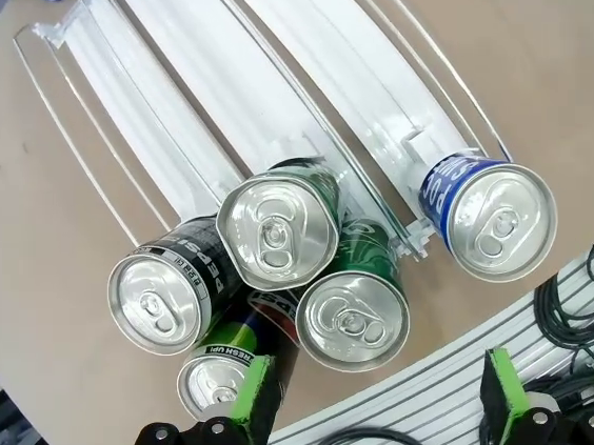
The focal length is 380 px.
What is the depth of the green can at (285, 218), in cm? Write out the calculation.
Physical size ≈ 4.9 cm
Endpoints: (262, 172), (314, 277)
Apparent size = √((314 − 262)² + (277 − 172)²) = 117 px
Depth = focal length × physical size ÷ apparent size = 380 × 4.9 ÷ 117 = 15.9 cm
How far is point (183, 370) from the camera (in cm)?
18.0
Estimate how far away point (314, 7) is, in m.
0.251
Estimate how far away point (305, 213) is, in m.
0.156
